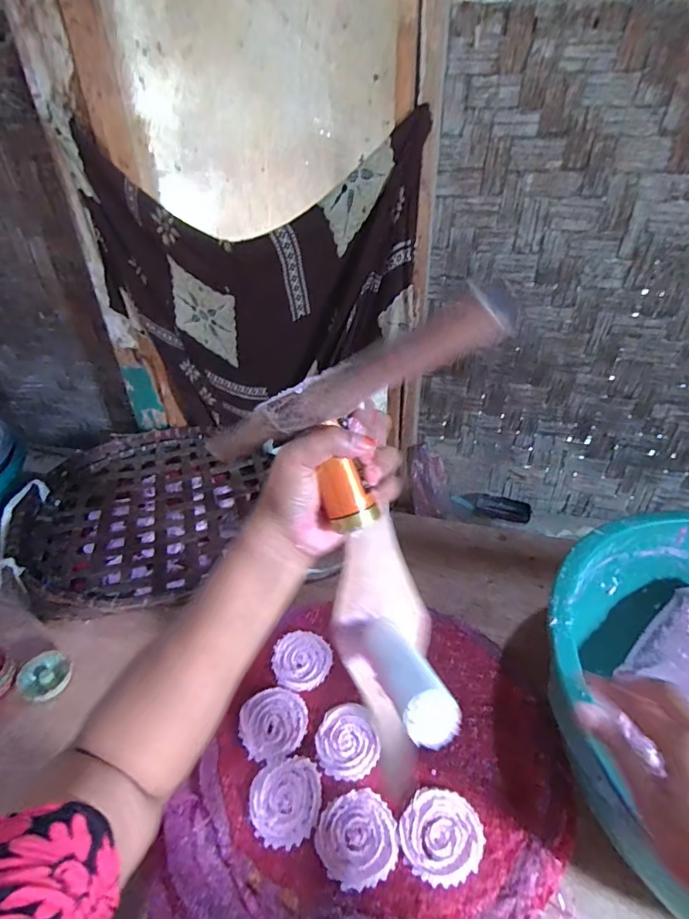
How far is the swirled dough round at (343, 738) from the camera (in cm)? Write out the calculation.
Endpoints: (348, 703), (348, 782)
Real size ~ 9.1 cm
Size in pixels = 782 - 703 = 79 px
Focal length ~ 460 px
Distance from the camera = focal length * real size / size in pixels = 460 * 9.1 / 79 = 53.0 cm
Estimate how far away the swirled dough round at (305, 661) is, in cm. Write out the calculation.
Endpoints: (299, 630), (299, 693)
Real size ~ 8.3 cm
Size in pixels = 693 - 630 = 63 px
Distance from the camera = focal length * real size / size in pixels = 460 * 8.3 / 63 = 60.6 cm
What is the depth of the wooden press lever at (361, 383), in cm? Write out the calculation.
Endpoints: (222, 462), (512, 299)
Real size ~ 19.5 cm
Size in pixels = sqrt((512 - 222)**2 + (462 - 299)**2) = 333 px
Distance from the camera = focal length * real size / size in pixels = 460 * 19.5 / 333 = 26.9 cm
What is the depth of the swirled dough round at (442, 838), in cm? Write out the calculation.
Endpoints: (444, 789), (444, 889)
Real size ~ 9.8 cm
Size in pixels = 889 - 789 = 100 px
Distance from the camera = focal length * real size / size in pixels = 460 * 9.8 / 100 = 45.1 cm
